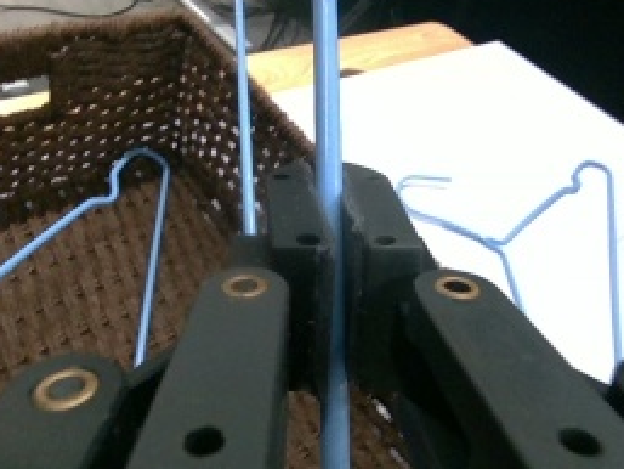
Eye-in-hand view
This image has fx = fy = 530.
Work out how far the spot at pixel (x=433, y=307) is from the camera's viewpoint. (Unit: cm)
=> About 7.6 centimetres
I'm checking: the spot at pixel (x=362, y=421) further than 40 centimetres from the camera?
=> No
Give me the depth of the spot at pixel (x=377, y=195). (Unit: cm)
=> About 10.5 centimetres
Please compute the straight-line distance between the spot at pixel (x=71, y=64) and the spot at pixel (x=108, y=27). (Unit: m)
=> About 0.030 metres
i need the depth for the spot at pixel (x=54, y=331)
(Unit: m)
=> About 0.287 metres
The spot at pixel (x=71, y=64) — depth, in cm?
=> About 30.5 centimetres
